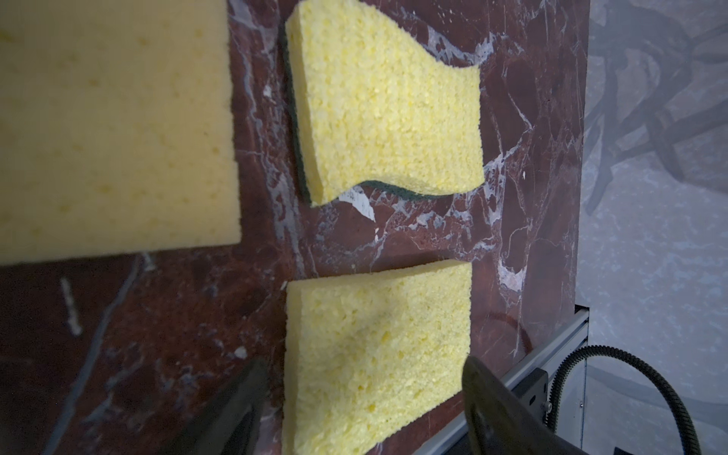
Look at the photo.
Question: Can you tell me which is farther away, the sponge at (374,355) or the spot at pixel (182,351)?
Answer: The sponge at (374,355).

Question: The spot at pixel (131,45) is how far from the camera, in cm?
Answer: 6.0 cm.

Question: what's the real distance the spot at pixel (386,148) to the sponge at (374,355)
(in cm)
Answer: 8.8 cm.

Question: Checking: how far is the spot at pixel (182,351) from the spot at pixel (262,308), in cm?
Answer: 2.8 cm.

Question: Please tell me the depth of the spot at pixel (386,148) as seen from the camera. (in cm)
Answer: 10.8 cm.

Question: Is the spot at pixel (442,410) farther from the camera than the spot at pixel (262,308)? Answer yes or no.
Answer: Yes.

